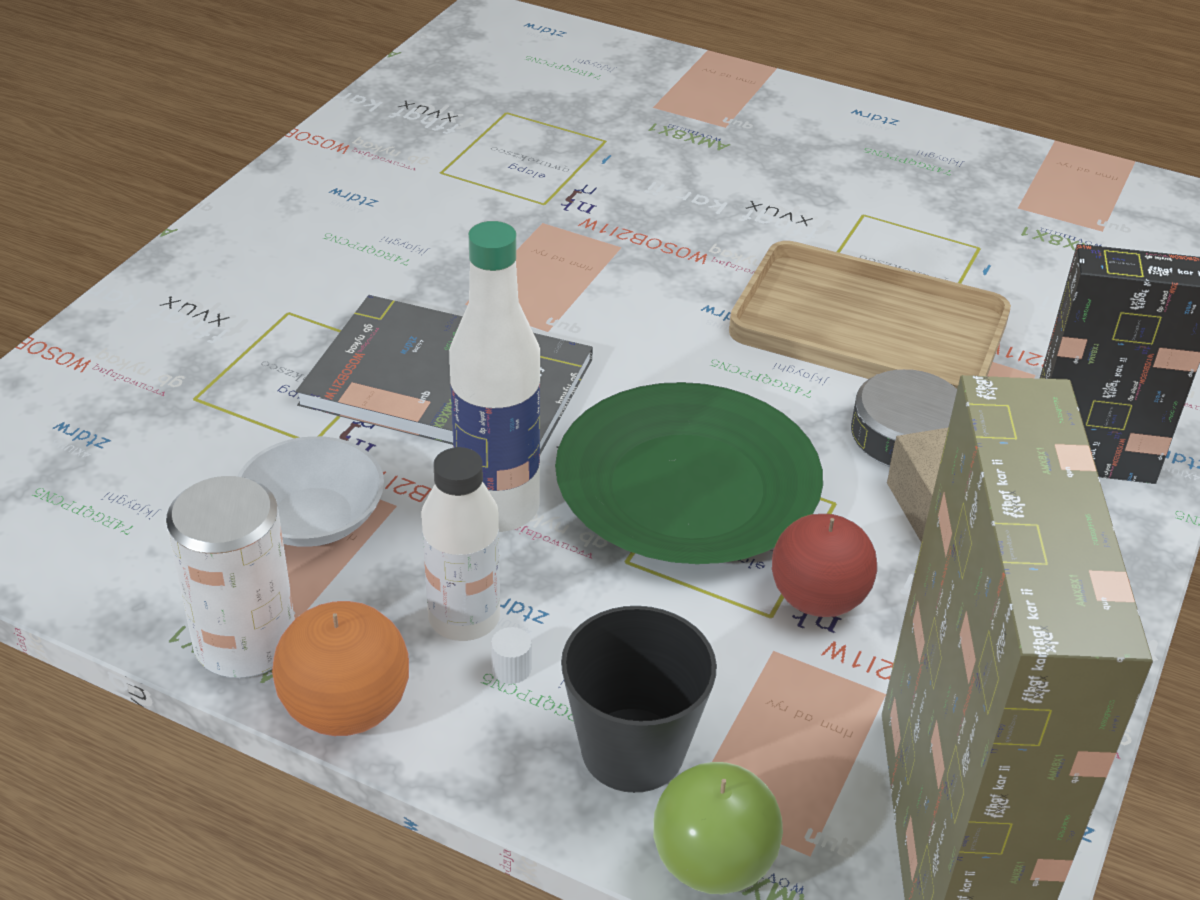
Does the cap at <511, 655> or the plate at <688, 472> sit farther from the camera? The plate
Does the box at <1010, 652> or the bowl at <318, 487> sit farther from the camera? The bowl
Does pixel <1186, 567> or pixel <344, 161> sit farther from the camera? Pixel <344, 161>
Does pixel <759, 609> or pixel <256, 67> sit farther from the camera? Pixel <256, 67>
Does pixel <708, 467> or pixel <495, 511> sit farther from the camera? Pixel <708, 467>
